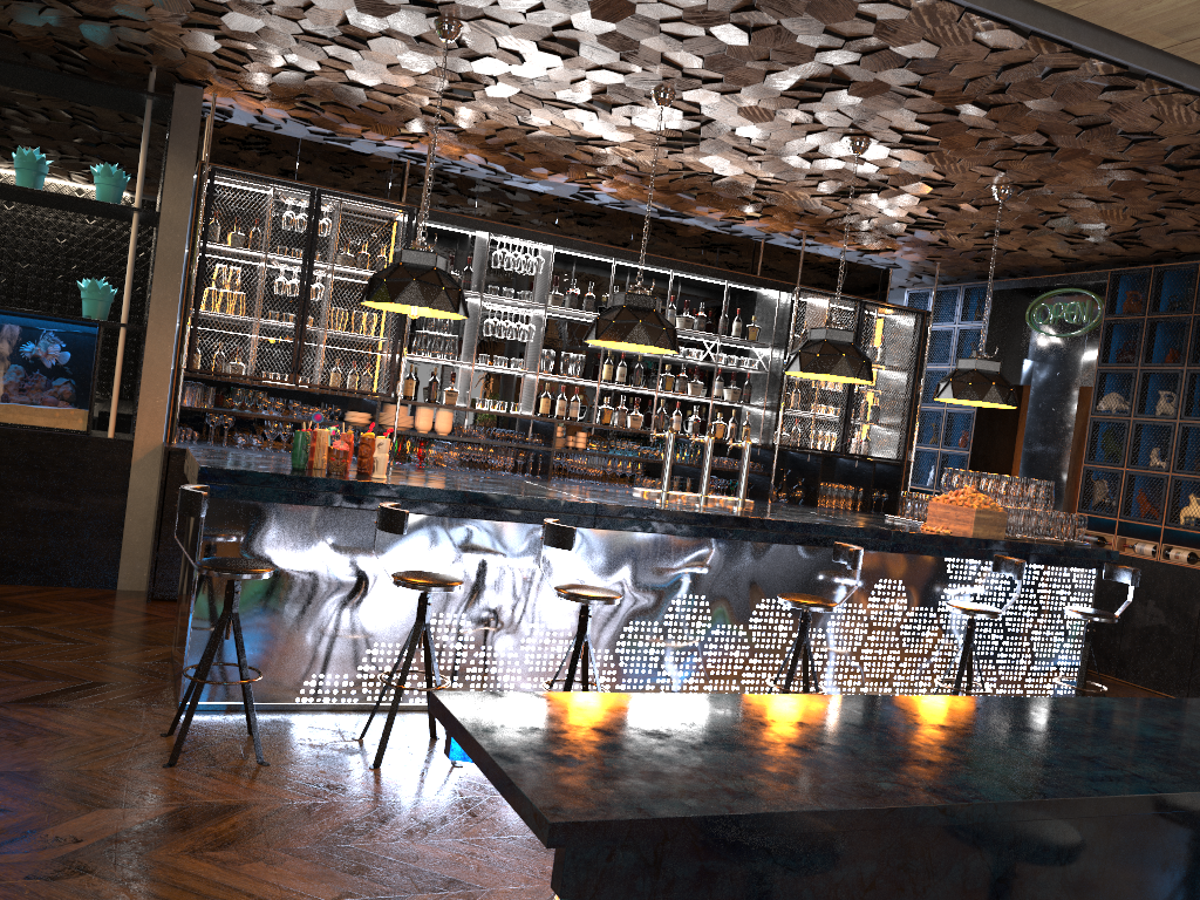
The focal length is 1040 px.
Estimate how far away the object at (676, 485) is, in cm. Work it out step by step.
Edges: (657, 483), (691, 484)
Physical span ≈ 31.3 cm
Apparent span = √((691 − 657)² + (484 − 483)²) = 34 px
Depth = focal length × physical span / apparent span = 1040 × 31.3 / 34 = 957.4 cm
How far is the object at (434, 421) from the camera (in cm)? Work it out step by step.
Edges: (414, 420), (453, 420)
Physical span ≈ 31.3 cm
Apparent span = 453 − 414 = 39 px
Depth = focal length × physical span / apparent span = 1040 × 31.3 / 39 = 834.7 cm
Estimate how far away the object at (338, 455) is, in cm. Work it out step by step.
Edges: (342, 438), (336, 476)
Physical span ≈ 19.5 cm
Apparent span = √((342 − 336)² + (476 − 438)²) = 38 px
Depth = focal length × physical span / apparent span = 1040 × 19.5 / 38 = 533.7 cm
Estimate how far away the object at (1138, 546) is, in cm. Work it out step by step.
Edges: (1112, 543), (1158, 551)
Physical span ≈ 39.0 cm
Apparent span = √((1158 − 1112)² + (551 − 543)²) = 47 px
Depth = focal length × physical span / apparent span = 1040 × 39.0 / 47 = 863.0 cm
